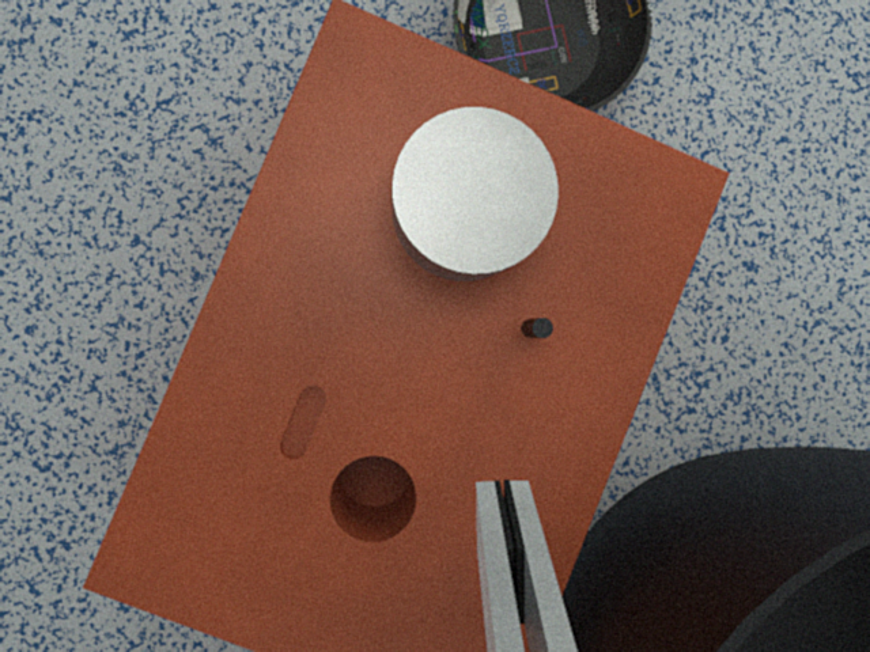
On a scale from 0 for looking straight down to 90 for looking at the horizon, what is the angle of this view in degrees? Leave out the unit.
4

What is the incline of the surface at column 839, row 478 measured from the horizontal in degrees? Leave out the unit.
89

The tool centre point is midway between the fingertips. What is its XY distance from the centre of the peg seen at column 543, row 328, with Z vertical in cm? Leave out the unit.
4.5

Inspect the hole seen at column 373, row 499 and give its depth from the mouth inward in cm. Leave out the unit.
4.5

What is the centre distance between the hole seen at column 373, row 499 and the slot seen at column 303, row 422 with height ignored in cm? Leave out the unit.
3.5

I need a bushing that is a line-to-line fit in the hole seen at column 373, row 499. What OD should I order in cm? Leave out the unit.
3.0

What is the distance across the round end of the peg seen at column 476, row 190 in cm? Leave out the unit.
5.0

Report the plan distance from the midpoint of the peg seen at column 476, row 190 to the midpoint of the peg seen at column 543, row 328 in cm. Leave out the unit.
4.7

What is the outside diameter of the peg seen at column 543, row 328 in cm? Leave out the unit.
0.7

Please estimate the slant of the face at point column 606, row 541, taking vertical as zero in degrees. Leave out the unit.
10

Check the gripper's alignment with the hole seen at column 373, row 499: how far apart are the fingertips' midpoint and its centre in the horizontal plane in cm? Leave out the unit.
3.5

